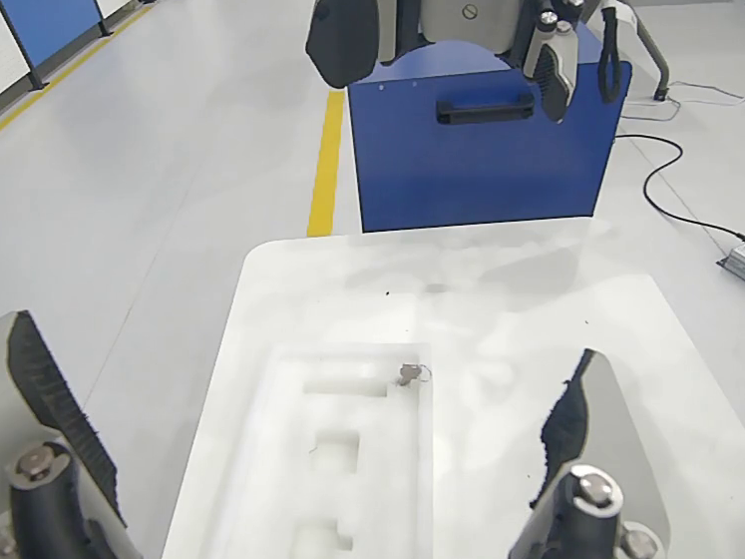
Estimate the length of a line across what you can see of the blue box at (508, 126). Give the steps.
Actual size ≈ 40.2 cm
Opposite edges: (353, 138), (618, 118)
Size in the image = √((618 − 353)² + (138 − 118)²) = 266 px
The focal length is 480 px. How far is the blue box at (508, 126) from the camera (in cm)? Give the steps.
Depth = focal length × actual size / size in the image = 480 × 40.2 / 266 = 72.5 cm
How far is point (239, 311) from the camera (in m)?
0.713
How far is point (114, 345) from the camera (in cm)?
158.3
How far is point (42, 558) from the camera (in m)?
0.071
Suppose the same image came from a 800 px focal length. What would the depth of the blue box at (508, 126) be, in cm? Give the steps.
Depth = focal length × actual size / size in the image = 800 × 40.2 / 266 = 120.9 cm
